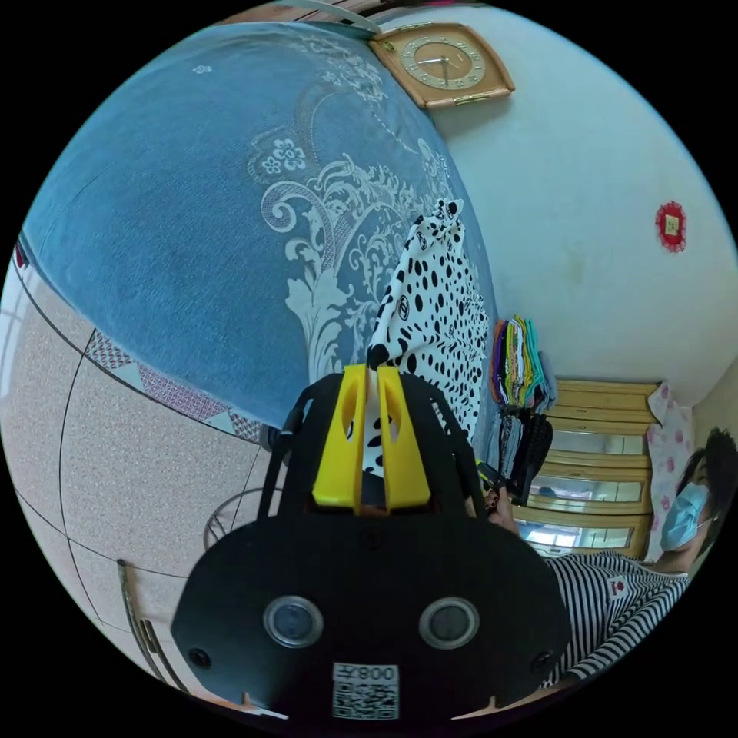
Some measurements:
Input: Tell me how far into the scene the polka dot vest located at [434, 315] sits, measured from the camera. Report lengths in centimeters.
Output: Roughly 44.2 centimeters
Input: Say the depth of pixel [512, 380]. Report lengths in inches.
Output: Roughly 40.9 inches
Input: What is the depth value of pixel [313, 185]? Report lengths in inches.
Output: Roughly 7.0 inches
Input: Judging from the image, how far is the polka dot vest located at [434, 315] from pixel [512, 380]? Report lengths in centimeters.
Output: Roughly 88.5 centimeters
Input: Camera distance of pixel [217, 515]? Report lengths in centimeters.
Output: Roughly 58.9 centimeters
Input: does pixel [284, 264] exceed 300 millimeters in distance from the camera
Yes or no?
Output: No
